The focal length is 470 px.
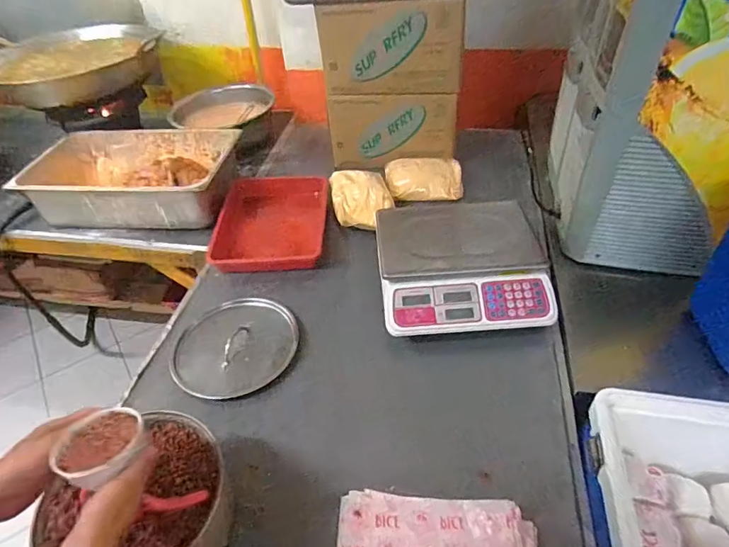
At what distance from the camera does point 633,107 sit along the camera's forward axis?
78.2 centimetres

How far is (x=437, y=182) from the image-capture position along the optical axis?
1.263 m

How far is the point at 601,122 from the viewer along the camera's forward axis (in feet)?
2.762

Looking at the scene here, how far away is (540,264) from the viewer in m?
0.923

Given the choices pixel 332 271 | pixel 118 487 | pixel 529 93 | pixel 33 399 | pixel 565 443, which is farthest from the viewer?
pixel 33 399

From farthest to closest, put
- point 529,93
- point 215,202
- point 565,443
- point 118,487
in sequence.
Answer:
point 529,93
point 215,202
point 565,443
point 118,487

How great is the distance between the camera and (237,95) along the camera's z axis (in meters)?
1.562

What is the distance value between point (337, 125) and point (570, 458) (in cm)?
101.5

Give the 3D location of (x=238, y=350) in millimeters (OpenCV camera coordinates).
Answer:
(-247, 151, 923)

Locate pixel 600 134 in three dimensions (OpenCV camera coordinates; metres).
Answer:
(0.429, -0.253, 0.852)

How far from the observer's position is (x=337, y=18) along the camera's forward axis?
1.124 m

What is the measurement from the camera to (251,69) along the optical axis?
181.3cm

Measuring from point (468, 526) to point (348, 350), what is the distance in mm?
367

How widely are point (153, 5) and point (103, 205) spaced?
94.2cm

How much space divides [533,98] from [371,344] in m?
0.994

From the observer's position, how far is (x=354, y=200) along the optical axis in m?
1.214

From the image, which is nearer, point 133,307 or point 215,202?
point 215,202

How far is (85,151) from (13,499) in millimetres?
1175

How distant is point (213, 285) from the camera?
1.069 meters

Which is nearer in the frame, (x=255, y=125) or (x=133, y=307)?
(x=255, y=125)

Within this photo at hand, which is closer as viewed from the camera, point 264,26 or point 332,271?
point 332,271

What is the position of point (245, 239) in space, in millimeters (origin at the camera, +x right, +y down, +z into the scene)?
(-277, -79, 1095)

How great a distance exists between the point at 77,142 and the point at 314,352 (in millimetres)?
1030
